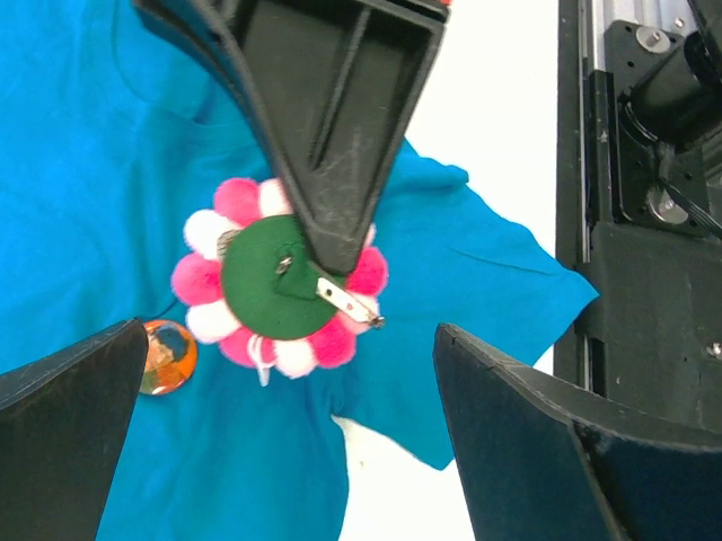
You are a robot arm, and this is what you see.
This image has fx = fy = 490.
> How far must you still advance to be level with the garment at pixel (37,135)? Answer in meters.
Still 0.193m.
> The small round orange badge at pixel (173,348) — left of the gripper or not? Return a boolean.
true
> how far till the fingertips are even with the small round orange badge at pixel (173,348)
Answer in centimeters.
The small round orange badge at pixel (173,348) is 6.2cm ahead.
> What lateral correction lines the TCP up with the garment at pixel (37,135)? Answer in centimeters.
17.5cm left, roughly.
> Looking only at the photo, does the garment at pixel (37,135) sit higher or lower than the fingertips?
In the photo, the garment at pixel (37,135) appears higher than the fingertips.
